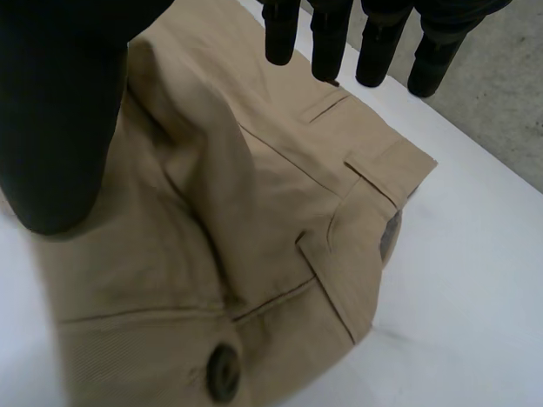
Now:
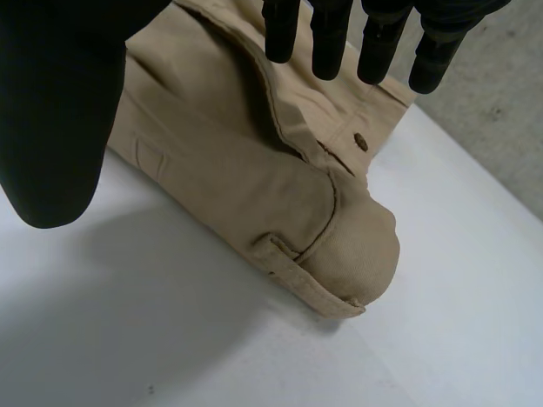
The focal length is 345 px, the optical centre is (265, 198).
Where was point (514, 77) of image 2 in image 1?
out of view
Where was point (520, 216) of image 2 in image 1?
out of view
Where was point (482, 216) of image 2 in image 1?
[536, 254]
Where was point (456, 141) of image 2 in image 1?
[498, 158]
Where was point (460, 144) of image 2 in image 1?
[503, 162]
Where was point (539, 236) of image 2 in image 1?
out of view
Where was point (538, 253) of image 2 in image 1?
out of view
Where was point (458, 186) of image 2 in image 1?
[505, 219]
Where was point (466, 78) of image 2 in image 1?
[505, 92]
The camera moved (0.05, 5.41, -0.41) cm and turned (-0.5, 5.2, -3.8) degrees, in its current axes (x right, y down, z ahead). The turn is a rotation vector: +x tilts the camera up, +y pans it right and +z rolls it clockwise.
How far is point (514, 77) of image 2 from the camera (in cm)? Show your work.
Same point in image 1: out of view, so can't triangulate
Estimated depth ≈ 54.0 cm
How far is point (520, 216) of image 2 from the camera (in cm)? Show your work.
Same point in image 1: out of view, so can't triangulate
Estimated depth ≈ 50.7 cm
